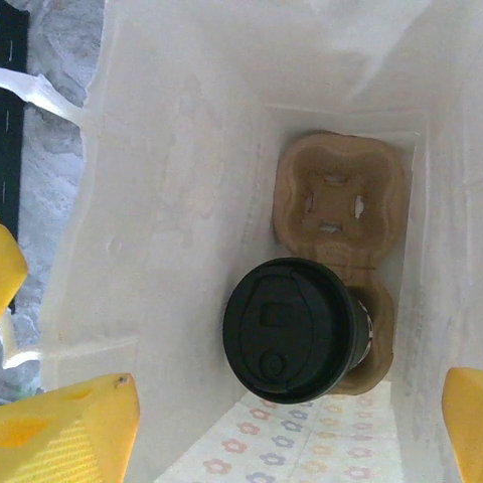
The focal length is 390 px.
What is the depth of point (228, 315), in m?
0.25
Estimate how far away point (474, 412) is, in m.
0.08
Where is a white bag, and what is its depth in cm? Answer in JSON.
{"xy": [164, 200], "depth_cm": 17.2}
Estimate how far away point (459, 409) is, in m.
0.09
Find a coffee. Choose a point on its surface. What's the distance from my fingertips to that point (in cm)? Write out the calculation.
Where the fingertips would meet: pixel (290, 390), depth ≈ 9.3 cm
Coffee: pixel (290, 329), depth ≈ 22.8 cm
Forward = object depth - fingertip depth = 22.8 - 9.3 = 13.5 cm
Right of the fingertips ≈ 0.1 cm
Down from the fingertips ≈ 1.5 cm
Straight-line distance = √(forward² + right² + down²) = √(13.5² + 0.1² + 1.5²) = 13.6 cm
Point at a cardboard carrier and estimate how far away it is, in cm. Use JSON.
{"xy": [340, 195], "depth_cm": 36.1}
